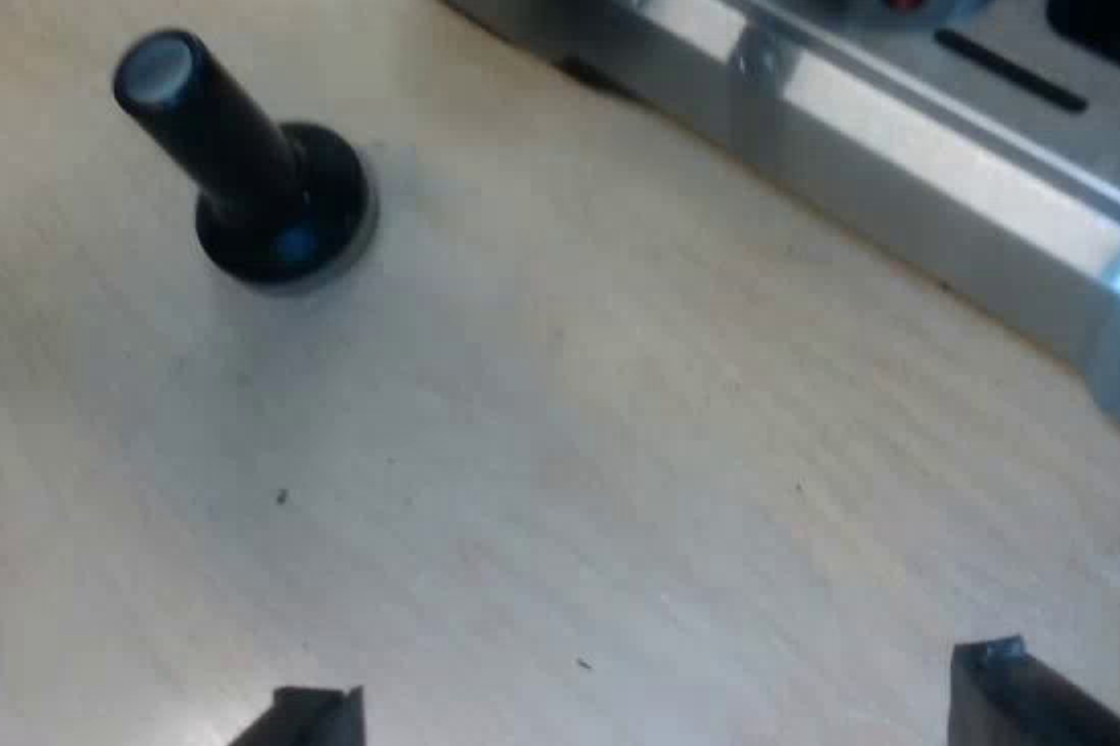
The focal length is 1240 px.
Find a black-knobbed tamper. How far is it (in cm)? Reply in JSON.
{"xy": [245, 162], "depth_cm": 32.0}
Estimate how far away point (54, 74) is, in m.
0.396
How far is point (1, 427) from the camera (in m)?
0.355
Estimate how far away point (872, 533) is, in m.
0.293
